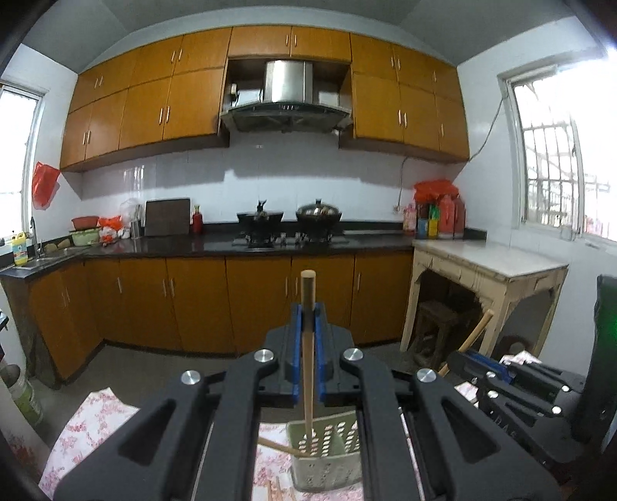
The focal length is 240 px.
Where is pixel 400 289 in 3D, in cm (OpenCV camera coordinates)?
(62.1, 25.3, 149.4)

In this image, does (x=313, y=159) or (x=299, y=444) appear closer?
(x=299, y=444)

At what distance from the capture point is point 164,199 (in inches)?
64.73

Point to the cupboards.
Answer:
(193, 305)

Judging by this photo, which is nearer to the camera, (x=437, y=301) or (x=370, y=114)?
(x=437, y=301)

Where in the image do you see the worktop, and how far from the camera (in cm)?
(216, 247), 133.9 cm

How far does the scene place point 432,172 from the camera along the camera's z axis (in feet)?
6.465

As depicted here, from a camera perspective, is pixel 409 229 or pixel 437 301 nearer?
pixel 437 301

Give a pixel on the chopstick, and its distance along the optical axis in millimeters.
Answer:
(308,339), 120 millimeters

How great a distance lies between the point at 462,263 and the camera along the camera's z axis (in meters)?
0.943

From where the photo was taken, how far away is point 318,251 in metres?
1.352

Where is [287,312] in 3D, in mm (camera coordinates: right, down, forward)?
(-122, 371, 1413)

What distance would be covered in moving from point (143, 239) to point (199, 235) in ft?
1.615

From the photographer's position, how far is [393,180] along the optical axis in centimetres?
192.8

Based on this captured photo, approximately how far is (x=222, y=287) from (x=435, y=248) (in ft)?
4.056

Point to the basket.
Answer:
[327, 458]

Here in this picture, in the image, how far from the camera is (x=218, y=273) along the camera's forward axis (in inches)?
51.03

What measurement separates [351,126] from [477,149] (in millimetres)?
1141

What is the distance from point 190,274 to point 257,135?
1179mm

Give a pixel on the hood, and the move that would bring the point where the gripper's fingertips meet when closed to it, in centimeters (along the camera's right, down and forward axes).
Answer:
[287,83], offset (-14.4, -121.9, 123.0)

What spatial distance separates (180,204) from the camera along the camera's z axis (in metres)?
1.674

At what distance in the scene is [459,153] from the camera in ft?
5.197
